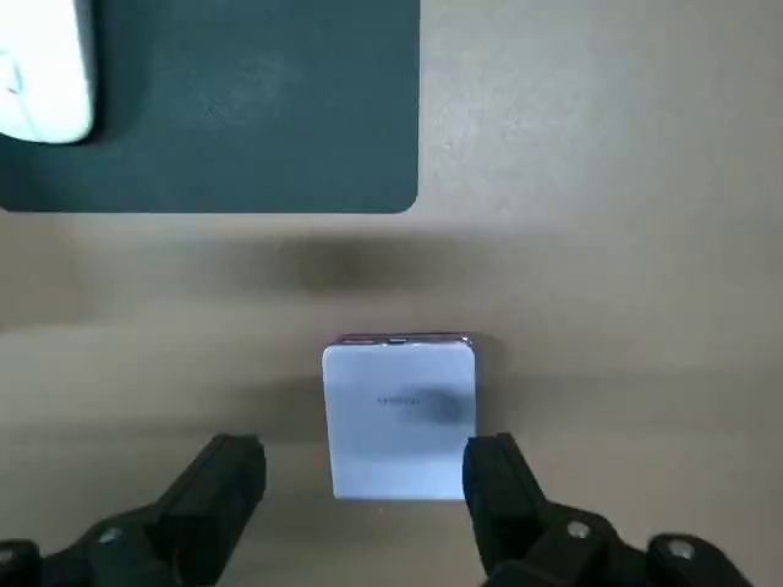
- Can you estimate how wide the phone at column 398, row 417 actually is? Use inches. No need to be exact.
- I'd put it at 3 inches.
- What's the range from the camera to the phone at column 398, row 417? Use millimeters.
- The camera is 232 millimeters from the phone at column 398, row 417.
